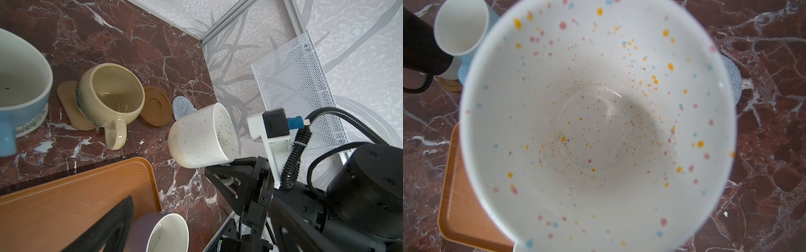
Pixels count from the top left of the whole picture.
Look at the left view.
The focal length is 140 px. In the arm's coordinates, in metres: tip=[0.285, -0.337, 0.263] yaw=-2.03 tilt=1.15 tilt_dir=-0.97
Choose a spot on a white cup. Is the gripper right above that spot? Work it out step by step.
White cup: at (200, 137)
Going straight down, the gripper lands at: (92, 204)
Gap right in the image: about 0.058 m
Gap up in the image: about 0.078 m
Image right, in the arm's axes = (cos(yaw), sin(yaw)) = (cos(-2.03), sin(-2.03)) = (-0.443, -0.896)
Image up, in the arm's axes = (-sin(yaw), cos(yaw)) = (0.896, -0.443)
Move = gap right * image right + gap up * image up = 0.058 * (-0.443, -0.896) + 0.078 * (0.896, -0.443) = (0.044, -0.087) m
Goal = tip + move = (0.285, -0.337) + (0.044, -0.087) = (0.329, -0.424) m
Length of the move = sqrt(0.044^2 + (-0.087)^2) = 0.097 m
Lined up (within 0.02 m)? 0.097 >= 0.02, so no
